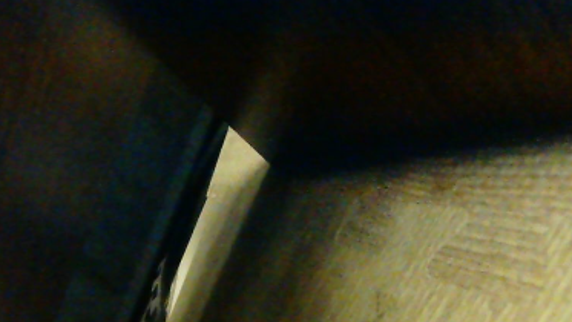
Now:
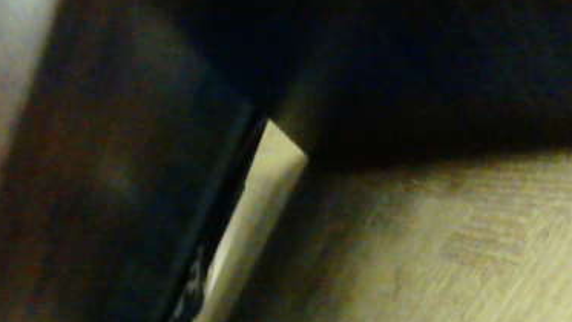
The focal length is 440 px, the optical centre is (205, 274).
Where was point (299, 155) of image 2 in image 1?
[260, 161]
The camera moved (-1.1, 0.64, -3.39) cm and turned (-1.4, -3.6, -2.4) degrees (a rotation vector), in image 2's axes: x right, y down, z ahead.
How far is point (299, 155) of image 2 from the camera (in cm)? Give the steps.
Match in image 1: (260, 161)
Lens distortion: small
Corrected for the turn = (260, 161) rotated by (1.4, 3.6, 2.4) degrees = (294, 151)
Parallax in x = 294 − 299 = -5 px, too small to triangulate
Depth ≈ 37.9 cm
